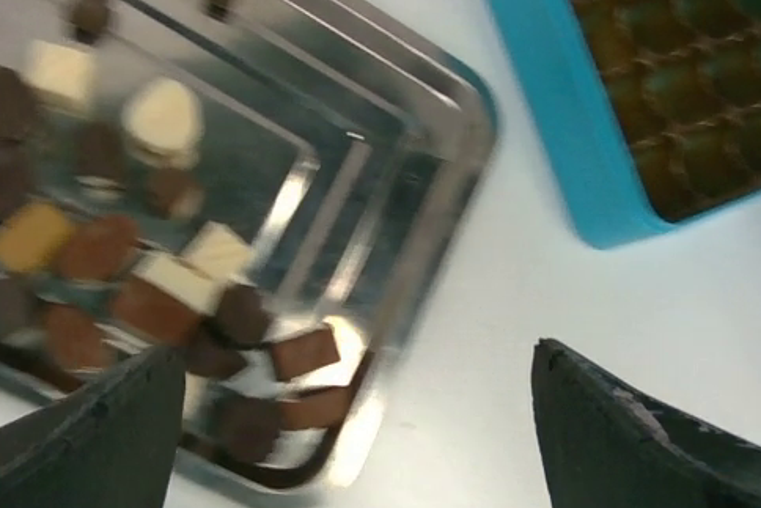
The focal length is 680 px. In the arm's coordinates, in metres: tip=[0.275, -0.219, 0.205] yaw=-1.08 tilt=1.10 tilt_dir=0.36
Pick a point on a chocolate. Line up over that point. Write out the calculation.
Chocolate: pixel (305, 351)
Where the gripper would land: (261, 379)
Offset right in the picture: about 0.020 m
Offset up in the picture: about 0.012 m
Picture right, in the arm's axes = (cos(yaw), sin(yaw)) = (cos(-1.08), sin(-1.08)) = (0.471, -0.882)
Picture up, in the arm's axes = (-sin(yaw), cos(yaw)) = (0.882, 0.471)
Move = offset right * picture right + offset up * picture up = 0.020 * (0.471, -0.882) + 0.012 * (0.882, 0.471) = (0.020, -0.012) m
Target = tip + move = (0.275, -0.219) + (0.020, -0.012) = (0.295, -0.231) m
Distance to move = sqrt(0.020^2 + (-0.012)^2) = 0.023 m
Lined up to begin with (within 0.02 m)? 0.023 >= 0.02, so no
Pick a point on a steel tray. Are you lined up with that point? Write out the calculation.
Steel tray: pixel (351, 121)
Where the gripper would land: (261, 379)
Offset right in the picture: about 0.044 m
Offset up in the picture: about 0.136 m
Picture right, in the arm's axes = (cos(yaw), sin(yaw)) = (cos(-1.08), sin(-1.08)) = (0.471, -0.882)
Picture up, in the arm's axes = (-sin(yaw), cos(yaw)) = (0.882, 0.471)
Move = offset right * picture right + offset up * picture up = 0.044 * (0.471, -0.882) + 0.136 * (0.882, 0.471) = (0.141, 0.025) m
Target = tip + move = (0.275, -0.219) + (0.141, 0.025) = (0.416, -0.194) m
Distance to move = sqrt(0.141^2 + 0.025^2) = 0.143 m
Lined up (within 0.02 m)? 0.143 >= 0.02, so no
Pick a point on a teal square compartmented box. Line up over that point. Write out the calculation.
Teal square compartmented box: pixel (670, 36)
Where the gripper would land: (261, 379)
Offset right in the picture: about 0.224 m
Offset up in the picture: about 0.192 m
Picture right, in the arm's axes = (cos(yaw), sin(yaw)) = (cos(-1.08), sin(-1.08)) = (0.471, -0.882)
Picture up, in the arm's axes = (-sin(yaw), cos(yaw)) = (0.882, 0.471)
Move = offset right * picture right + offset up * picture up = 0.224 * (0.471, -0.882) + 0.192 * (0.882, 0.471) = (0.275, -0.107) m
Target = tip + move = (0.275, -0.219) + (0.275, -0.107) = (0.550, -0.326) m
Distance to move = sqrt(0.275^2 + (-0.107)^2) = 0.295 m
Lined up to begin with (within 0.02 m)? 0.295 >= 0.02, so no
